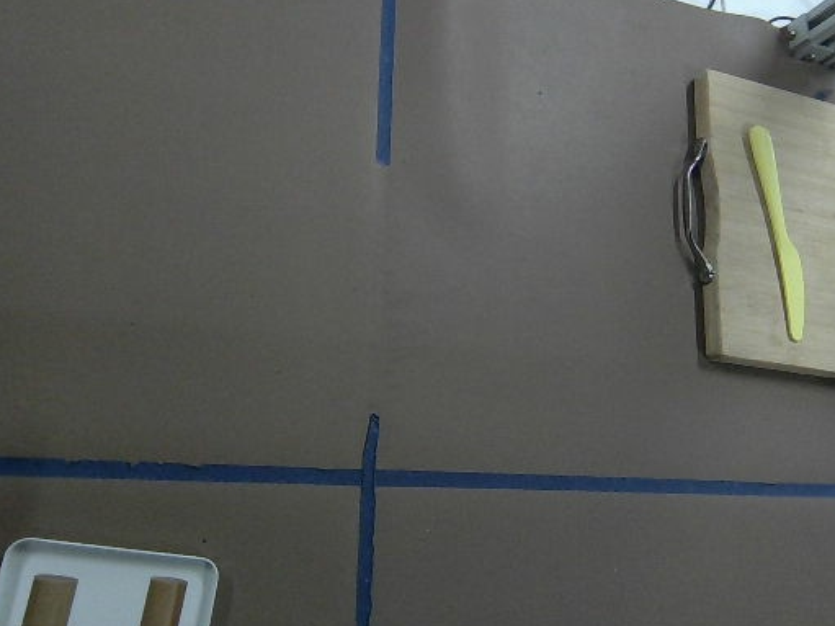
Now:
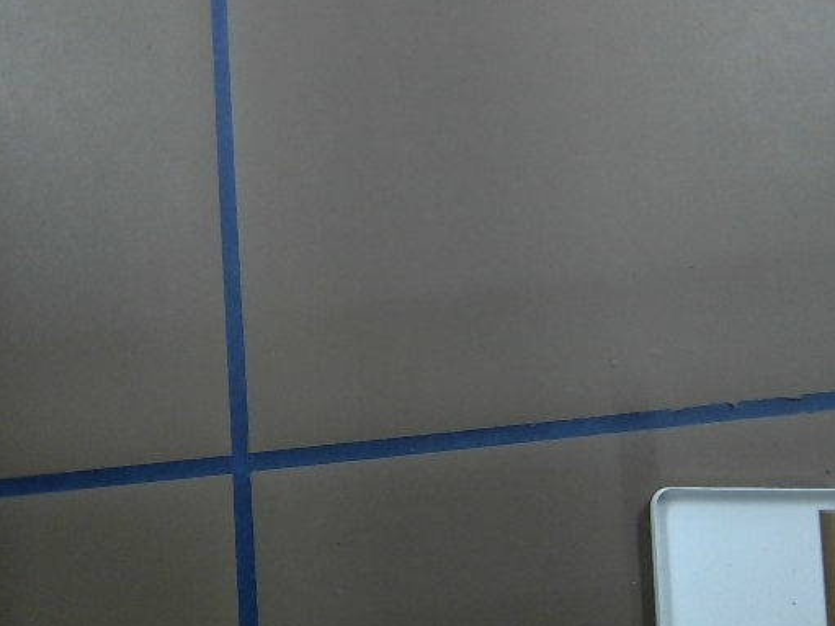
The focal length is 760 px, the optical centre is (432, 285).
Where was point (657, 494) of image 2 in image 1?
[15, 543]
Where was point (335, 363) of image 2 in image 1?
out of view
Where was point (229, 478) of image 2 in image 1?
out of view
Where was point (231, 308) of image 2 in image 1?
out of view
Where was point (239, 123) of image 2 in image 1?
out of view
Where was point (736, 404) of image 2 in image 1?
[133, 464]
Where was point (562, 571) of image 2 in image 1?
out of view
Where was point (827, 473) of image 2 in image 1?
[202, 542]
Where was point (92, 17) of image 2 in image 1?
out of view
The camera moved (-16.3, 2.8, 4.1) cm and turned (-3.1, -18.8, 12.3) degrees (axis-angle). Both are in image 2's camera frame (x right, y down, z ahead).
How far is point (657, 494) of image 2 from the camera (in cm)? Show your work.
Match in image 1: (15, 543)
Lens distortion: small
Without the rotation = (15, 543) rotated by (3.1, 18.8, -12.3) degrees = (352, 523)
Parallax in x = 352 − 657 = -305 px
Pixels from centre = 352 − 432 = -80 px
Depth = (focal length × move right − pixels from centre × move ahead) ÷ parallax = (760 × (-16.3) − (-80) × 4.1) ÷ (-305) = (-12388 − (-328)) ÷ (-305) = -12060 ÷ (-305) = 39.5 cm
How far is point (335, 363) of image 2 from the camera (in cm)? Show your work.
Match in image 1: out of view, so can't triangulate
Depth ≈ 42.1 cm
